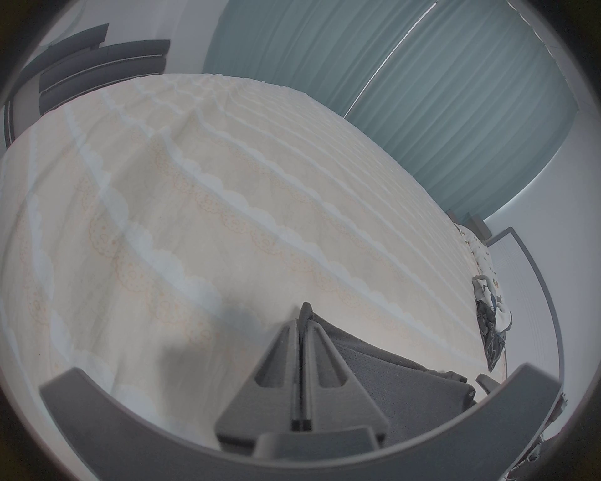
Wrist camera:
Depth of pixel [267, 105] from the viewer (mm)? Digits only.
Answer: 326
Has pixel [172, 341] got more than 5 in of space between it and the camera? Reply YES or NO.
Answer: NO.
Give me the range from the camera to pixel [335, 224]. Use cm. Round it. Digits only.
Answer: 18
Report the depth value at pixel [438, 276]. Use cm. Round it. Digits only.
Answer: 28
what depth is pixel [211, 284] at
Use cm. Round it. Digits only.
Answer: 9
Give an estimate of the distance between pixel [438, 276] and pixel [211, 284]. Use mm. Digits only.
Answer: 401
